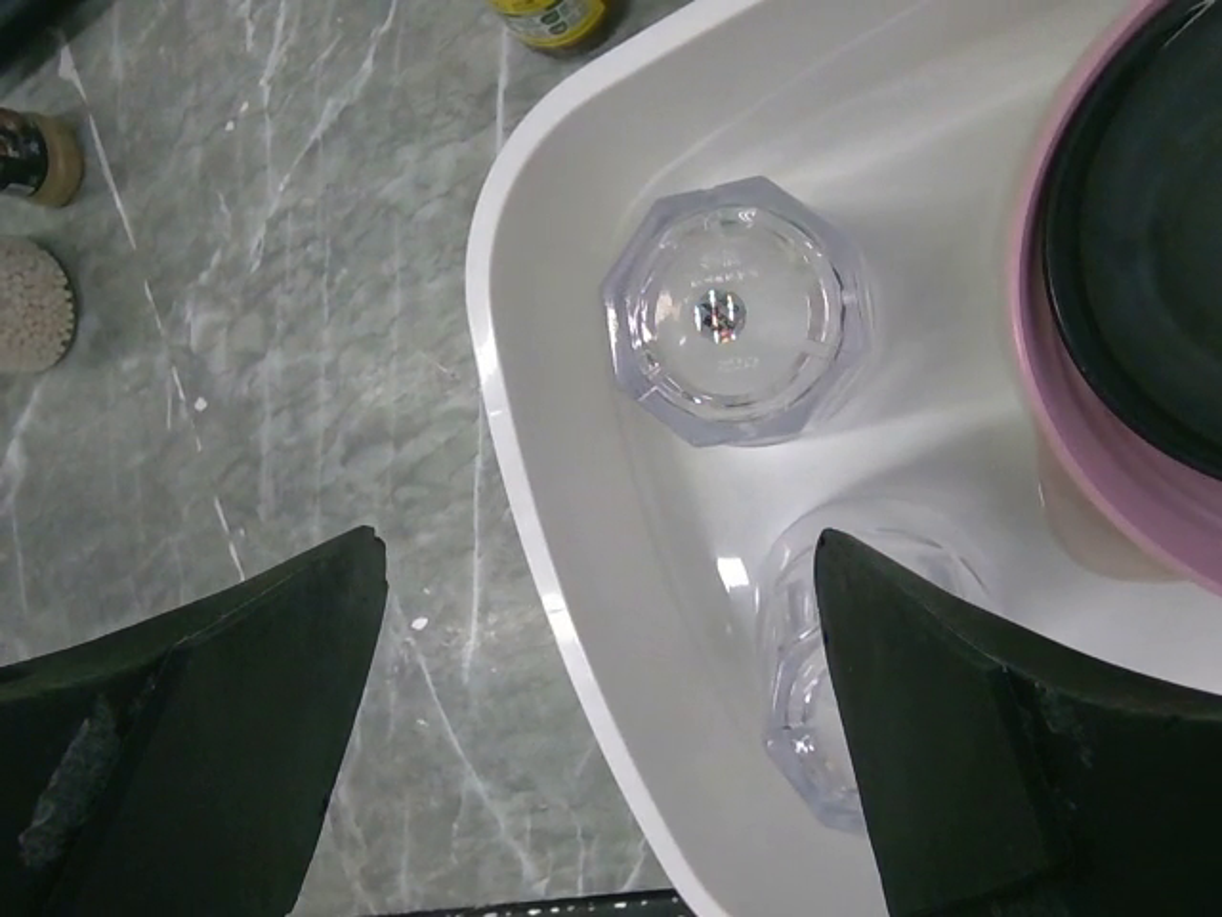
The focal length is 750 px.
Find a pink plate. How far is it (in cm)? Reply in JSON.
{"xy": [1165, 505], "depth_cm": 21.0}
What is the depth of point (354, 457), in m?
0.321
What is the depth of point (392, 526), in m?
0.321
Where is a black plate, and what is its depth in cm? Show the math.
Position in the image: (1135, 176)
Edge pixels: (1132, 41), (1132, 428)
Span in pixels = 428 - 41 = 387 px
Actual span ≈ 10.4 cm
Distance = focal length · actual span / span in pixels = 750 · 10.4 / 387 = 20.2 cm
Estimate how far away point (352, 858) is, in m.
0.353
